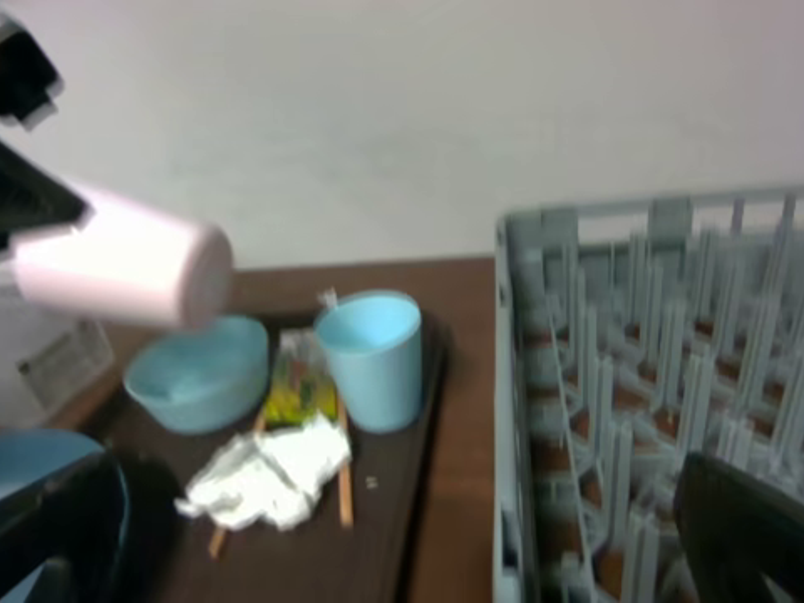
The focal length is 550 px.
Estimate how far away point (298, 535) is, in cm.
34.5
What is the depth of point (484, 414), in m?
0.42
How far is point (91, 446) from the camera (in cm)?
37.6
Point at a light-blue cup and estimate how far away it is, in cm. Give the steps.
Location: (367, 329)
Edges: (368, 292), (368, 431)
Size in pixels = 431 - 292 = 139 px
Physical size: about 10.5 cm
Distance = focal length * physical size / size in pixels = 550 * 10.5 / 139 = 41.5 cm
